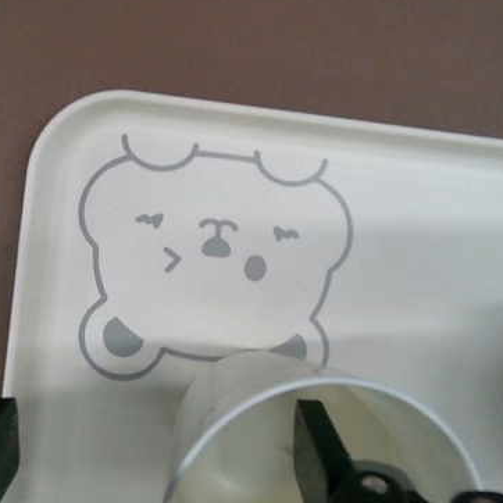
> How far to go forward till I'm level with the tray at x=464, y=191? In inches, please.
Estimated 2.1 in.
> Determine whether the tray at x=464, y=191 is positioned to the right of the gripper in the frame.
yes
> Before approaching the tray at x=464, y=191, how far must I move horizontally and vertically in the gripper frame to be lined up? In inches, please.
You'd move 4.7 in to the right and 2.9 in up.
